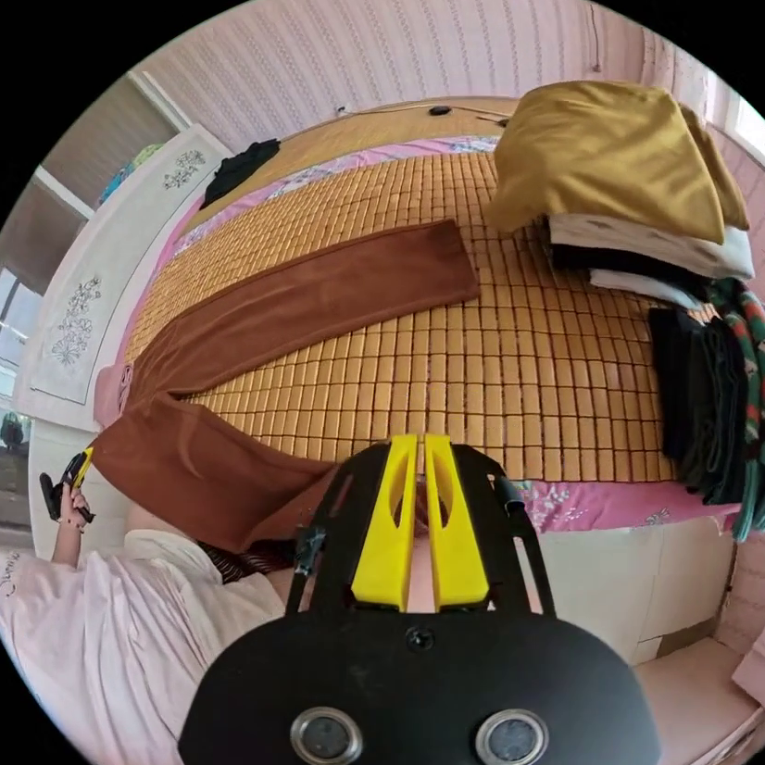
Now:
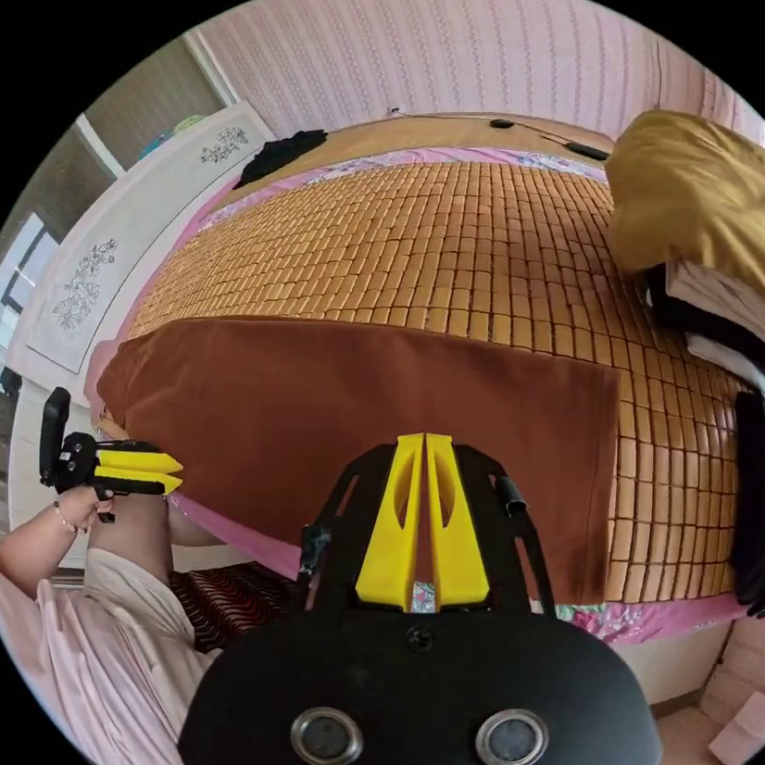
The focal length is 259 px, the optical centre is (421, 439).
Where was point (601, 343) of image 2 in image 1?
[502, 291]
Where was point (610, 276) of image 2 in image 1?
[518, 238]
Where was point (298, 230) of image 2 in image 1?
[267, 244]
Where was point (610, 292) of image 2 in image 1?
[516, 250]
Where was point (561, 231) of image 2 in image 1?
[478, 208]
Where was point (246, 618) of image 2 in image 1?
[267, 562]
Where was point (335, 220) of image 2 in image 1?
[296, 232]
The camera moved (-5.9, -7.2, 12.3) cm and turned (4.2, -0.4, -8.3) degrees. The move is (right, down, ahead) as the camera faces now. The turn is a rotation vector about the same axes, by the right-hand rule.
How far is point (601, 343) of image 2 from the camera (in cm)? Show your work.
Match in image 1: (502, 291)
Lens distortion: too large to triangulate
Estimated depth ≈ 27.3 cm
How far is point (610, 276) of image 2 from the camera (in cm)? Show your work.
Match in image 1: (518, 238)
Lens distortion: too large to triangulate
Estimated depth ≈ 30.3 cm
